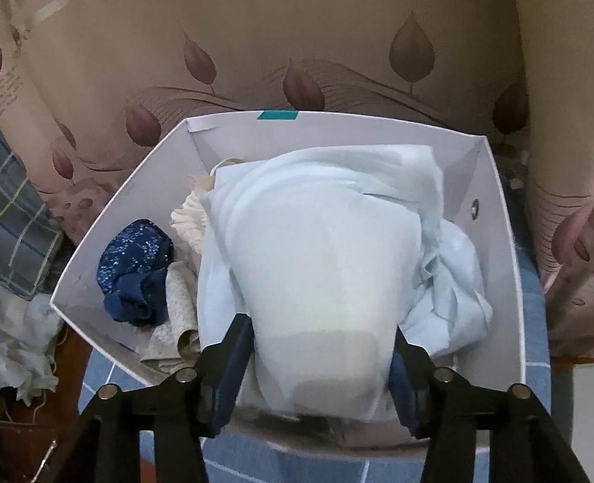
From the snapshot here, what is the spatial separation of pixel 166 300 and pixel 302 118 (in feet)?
0.601

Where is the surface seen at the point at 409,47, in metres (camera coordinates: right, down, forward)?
(0.118, -0.213, 0.234)

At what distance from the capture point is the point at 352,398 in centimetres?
8.1

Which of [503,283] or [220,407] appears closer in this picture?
[220,407]

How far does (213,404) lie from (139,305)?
0.448ft

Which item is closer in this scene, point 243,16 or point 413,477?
point 413,477

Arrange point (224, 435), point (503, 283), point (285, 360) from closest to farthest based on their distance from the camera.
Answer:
1. point (285, 360)
2. point (503, 283)
3. point (224, 435)

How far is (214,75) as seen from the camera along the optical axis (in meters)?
0.351

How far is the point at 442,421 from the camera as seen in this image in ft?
0.172

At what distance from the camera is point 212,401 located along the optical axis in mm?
66

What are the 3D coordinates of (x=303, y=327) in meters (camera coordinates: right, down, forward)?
(0.002, 0.028, 0.088)

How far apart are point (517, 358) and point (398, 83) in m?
0.314

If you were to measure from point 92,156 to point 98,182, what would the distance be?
75 mm

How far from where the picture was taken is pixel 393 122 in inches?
8.06

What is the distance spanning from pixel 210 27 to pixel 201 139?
17.0 centimetres

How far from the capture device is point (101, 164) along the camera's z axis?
0.411 meters

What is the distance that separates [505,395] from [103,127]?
56.4 cm

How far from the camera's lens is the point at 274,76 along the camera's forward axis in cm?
33.5

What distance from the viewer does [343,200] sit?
0.319ft

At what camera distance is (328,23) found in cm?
24.1

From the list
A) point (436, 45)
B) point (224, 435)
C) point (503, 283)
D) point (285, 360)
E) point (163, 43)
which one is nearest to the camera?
point (285, 360)

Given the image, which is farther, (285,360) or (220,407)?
(285,360)

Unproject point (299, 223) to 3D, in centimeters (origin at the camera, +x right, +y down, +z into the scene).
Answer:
(0.1, -0.6, 9.7)
